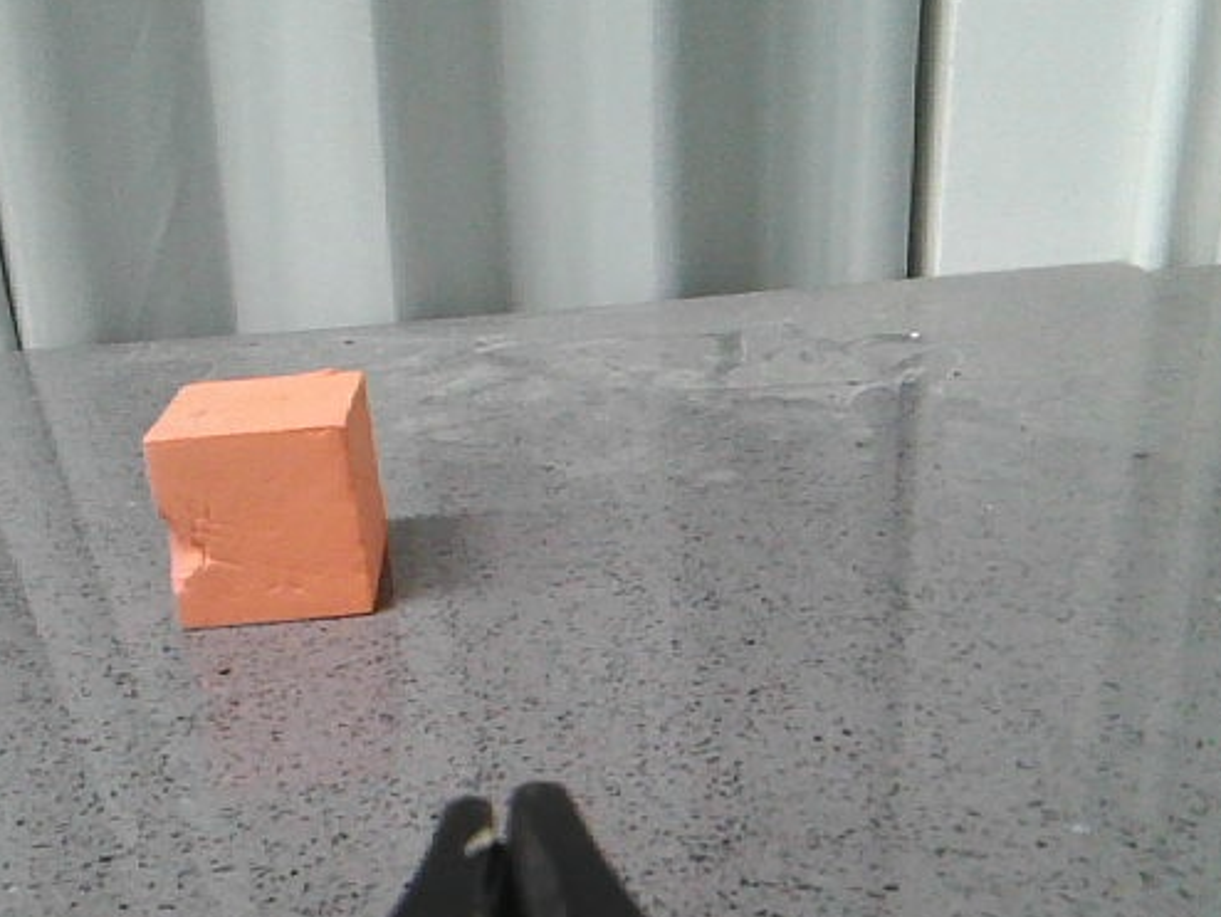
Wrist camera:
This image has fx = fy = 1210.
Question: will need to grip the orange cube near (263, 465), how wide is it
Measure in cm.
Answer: 6.7 cm

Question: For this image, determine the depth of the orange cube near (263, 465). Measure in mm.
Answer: 352 mm

